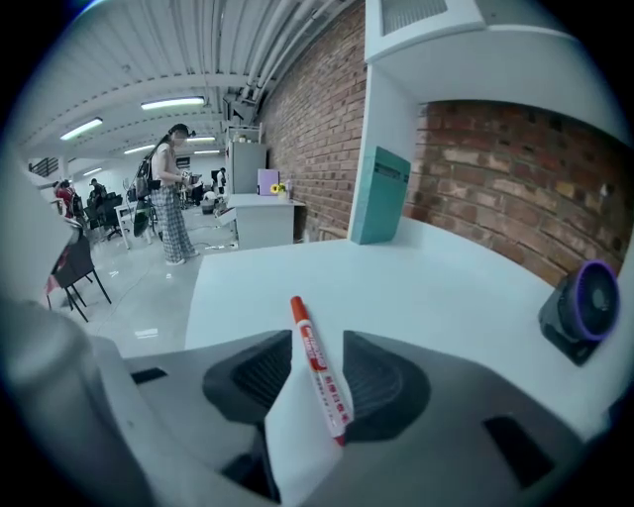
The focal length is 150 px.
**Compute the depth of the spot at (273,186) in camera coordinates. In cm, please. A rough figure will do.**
Its depth is about 136 centimetres.

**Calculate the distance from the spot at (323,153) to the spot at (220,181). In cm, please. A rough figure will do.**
It comes to 426 centimetres.

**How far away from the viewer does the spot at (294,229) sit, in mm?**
Depth: 1537 millimetres.

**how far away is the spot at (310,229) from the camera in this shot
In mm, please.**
It's roughly 1240 millimetres from the lens.

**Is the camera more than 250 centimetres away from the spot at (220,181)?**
Yes.

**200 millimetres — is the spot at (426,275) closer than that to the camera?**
No.

